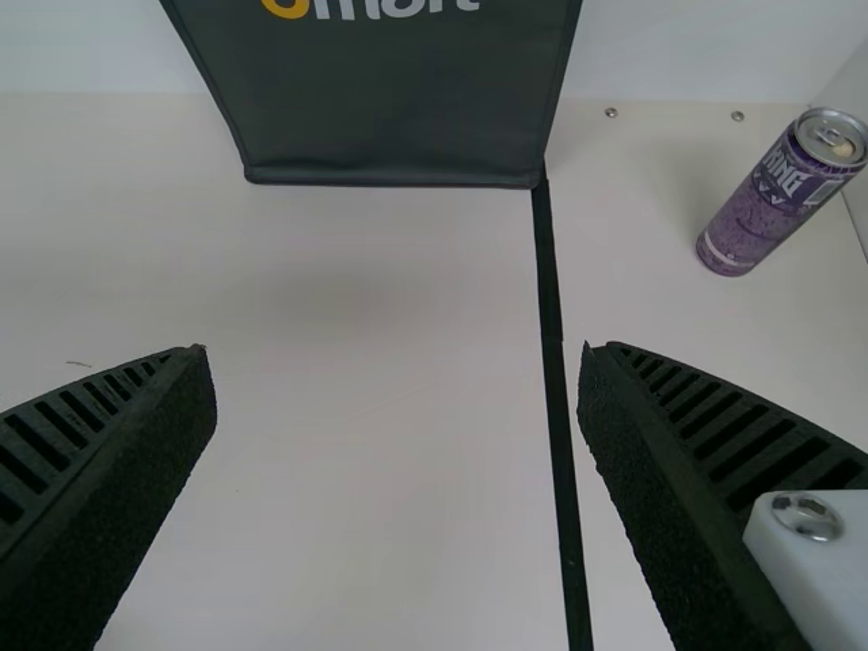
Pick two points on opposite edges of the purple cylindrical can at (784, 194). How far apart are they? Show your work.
Real span ≈ 5.7 cm
Opposite edges: (758, 165), (807, 219)
Span in the image = √((807 − 758)² + (219 − 165)²) = 73 px
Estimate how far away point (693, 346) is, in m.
0.471
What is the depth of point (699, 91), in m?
0.587
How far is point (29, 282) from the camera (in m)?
0.491
